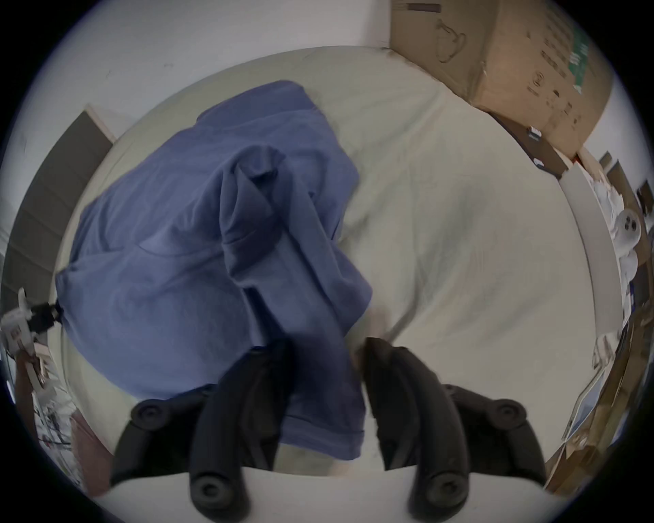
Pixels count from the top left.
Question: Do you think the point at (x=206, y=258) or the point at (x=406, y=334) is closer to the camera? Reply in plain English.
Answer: The point at (x=406, y=334) is the nearer one.

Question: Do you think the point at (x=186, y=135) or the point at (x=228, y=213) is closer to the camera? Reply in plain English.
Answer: The point at (x=228, y=213) is the nearer one.

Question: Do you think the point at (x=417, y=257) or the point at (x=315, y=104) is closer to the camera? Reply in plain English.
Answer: The point at (x=417, y=257) is the nearer one.

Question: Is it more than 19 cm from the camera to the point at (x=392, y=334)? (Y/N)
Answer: N

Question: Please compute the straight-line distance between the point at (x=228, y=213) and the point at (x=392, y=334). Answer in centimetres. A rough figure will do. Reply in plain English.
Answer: approx 17 cm

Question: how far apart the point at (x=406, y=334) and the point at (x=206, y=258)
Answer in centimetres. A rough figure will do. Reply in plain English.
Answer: About 20 cm.

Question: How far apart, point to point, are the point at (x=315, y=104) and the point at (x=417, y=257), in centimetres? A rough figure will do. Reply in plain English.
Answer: I get 24 cm.

